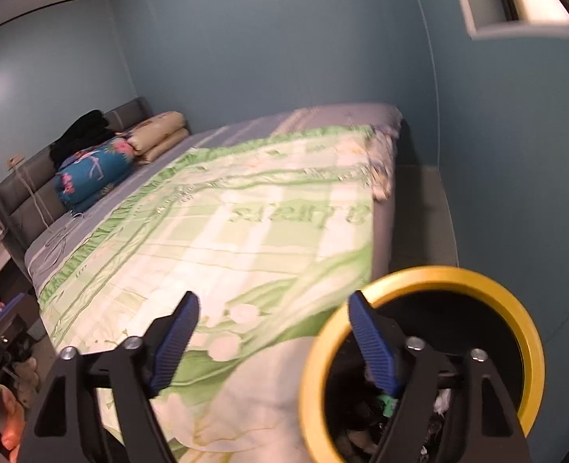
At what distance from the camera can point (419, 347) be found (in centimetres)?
7.1

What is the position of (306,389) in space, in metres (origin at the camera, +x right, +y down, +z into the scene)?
(0.022, 0.147, 0.194)

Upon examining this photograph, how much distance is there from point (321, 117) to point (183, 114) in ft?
4.804

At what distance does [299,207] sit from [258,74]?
58.25 inches

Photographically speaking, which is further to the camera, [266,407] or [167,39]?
[167,39]

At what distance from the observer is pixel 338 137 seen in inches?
31.01

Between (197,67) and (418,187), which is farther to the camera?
(197,67)

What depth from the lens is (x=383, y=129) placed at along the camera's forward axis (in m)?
0.873

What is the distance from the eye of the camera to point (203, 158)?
44.29 inches

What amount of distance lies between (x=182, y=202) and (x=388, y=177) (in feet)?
2.201

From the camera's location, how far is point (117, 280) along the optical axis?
538 mm

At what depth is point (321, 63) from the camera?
4.324ft

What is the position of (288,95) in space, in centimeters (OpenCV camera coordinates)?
(3.8, -97.6, 156.0)

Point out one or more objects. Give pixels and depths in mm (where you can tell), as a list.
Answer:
- bed (235,229): 574 mm
- yellow-rimmed black trash bin (528,352)

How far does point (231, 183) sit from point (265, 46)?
1.289 meters

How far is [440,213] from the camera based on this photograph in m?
1.101

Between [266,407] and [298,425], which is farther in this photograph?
[266,407]

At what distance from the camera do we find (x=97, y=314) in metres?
0.435
